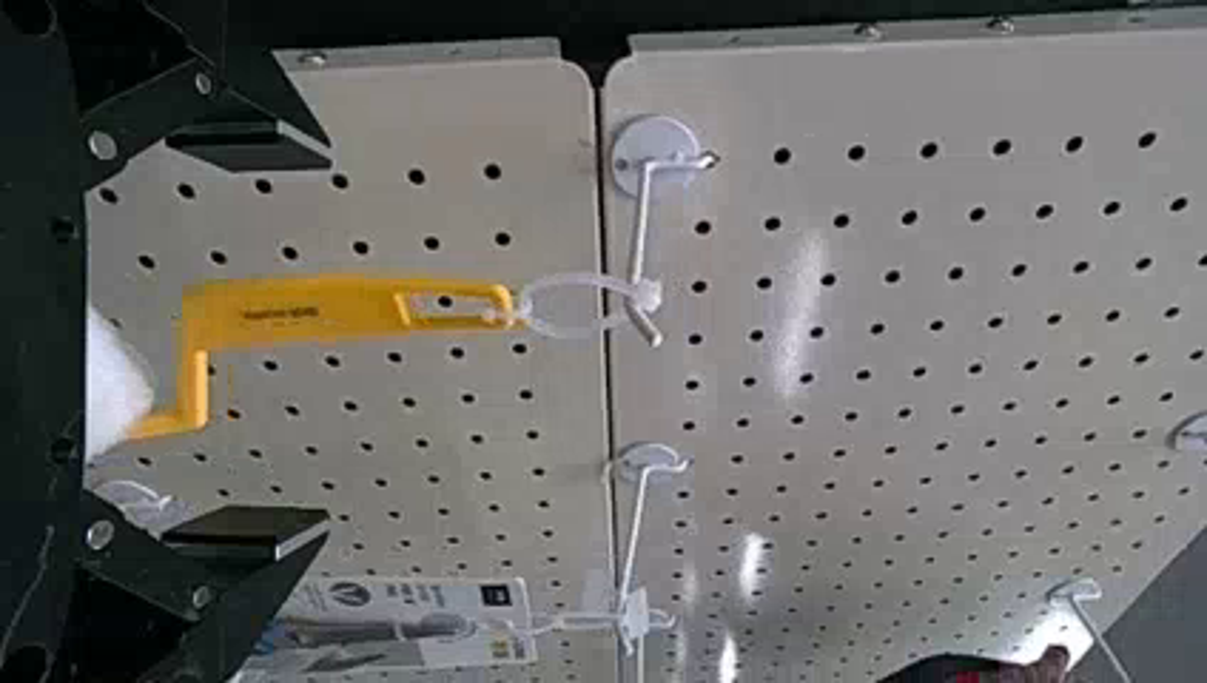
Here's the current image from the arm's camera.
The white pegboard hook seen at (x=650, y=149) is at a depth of 23 centimeters.
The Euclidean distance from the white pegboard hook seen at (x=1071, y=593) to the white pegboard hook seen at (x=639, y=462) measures 37 centimeters.
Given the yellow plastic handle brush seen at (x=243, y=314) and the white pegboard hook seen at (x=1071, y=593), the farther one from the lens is the white pegboard hook.
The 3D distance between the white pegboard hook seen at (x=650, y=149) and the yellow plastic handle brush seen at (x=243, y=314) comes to 15 centimeters.
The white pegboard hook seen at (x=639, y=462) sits 34 centimeters from the camera.
